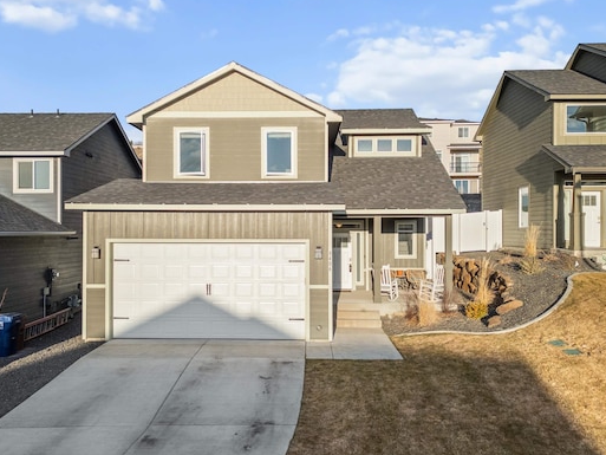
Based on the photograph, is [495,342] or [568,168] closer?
[495,342]

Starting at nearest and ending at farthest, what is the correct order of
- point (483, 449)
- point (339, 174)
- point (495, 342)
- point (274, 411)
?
1. point (483, 449)
2. point (274, 411)
3. point (495, 342)
4. point (339, 174)

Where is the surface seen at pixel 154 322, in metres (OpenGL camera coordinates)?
(-3.82, -2.42, -11.28)

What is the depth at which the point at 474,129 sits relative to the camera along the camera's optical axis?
49801 millimetres

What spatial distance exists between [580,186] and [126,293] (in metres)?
16.1

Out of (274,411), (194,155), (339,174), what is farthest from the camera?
(339,174)

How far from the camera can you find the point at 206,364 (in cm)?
941

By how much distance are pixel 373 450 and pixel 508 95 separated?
20.5m

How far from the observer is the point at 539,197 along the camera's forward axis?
62.4 ft

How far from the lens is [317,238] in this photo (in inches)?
445

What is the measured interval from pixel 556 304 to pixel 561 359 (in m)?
2.96

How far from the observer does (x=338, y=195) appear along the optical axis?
39.1ft

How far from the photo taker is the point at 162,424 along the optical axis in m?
6.89

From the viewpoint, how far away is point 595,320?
10462 millimetres

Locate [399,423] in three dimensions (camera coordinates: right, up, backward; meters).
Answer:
(1.47, -2.99, -6.83)

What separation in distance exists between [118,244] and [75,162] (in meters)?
7.55

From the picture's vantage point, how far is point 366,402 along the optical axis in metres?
7.55

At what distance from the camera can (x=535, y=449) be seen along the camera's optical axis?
243 inches

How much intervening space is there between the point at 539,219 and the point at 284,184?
12061 millimetres

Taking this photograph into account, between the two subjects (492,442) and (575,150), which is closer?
(492,442)

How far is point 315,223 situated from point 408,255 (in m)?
6.75

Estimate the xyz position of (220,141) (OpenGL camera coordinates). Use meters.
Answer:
(-2.48, 2.58, -13.27)
